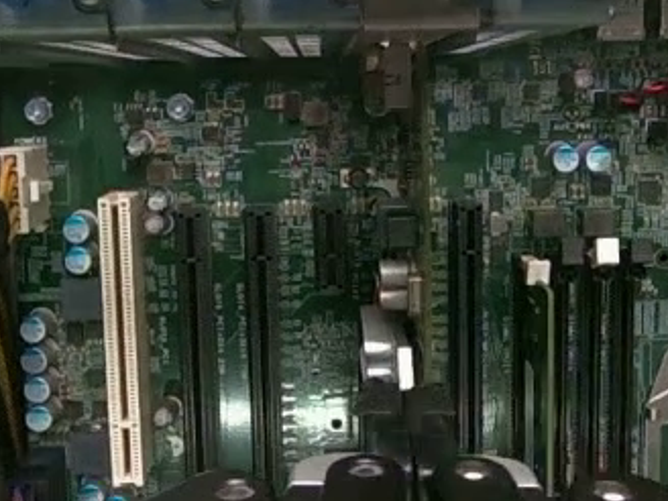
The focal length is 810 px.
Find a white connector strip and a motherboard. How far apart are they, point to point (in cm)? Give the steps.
White connector strip: at (117, 206), depth ≈ 22.9 cm
Motherboard: at (636, 241), depth ≈ 23.2 cm
Offset across the image ≈ 15.0 cm
Depth offset = 23.2 − 22.9 = 0.3 cm
Distance = √(offset across the image² + depth offset²) = √(15.0² + 0.3²) = 15.0 cm
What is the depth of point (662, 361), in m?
0.250
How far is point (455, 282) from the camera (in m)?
0.243
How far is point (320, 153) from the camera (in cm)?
24.1
